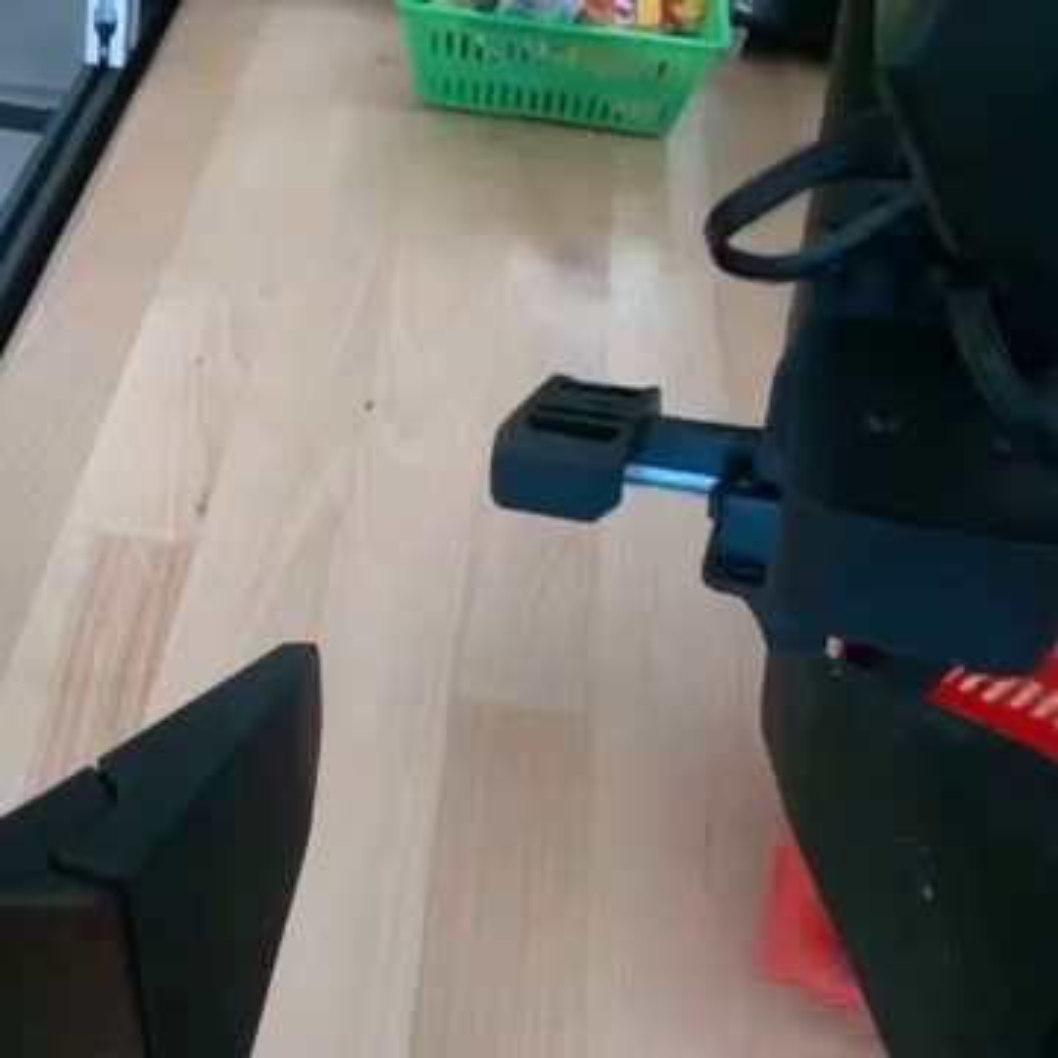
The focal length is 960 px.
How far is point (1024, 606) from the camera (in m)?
0.15
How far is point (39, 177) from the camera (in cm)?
42.2
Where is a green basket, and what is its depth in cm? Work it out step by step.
Position in the image: (577, 74)
Opposite edges: (415, 67), (709, 67)
Size in the image = 709 − 415 = 294 px
Actual size ≈ 13.7 cm
Depth = focal length × actual size / size in the image = 960 × 13.7 / 294 = 44.7 cm
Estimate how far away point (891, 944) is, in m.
0.08
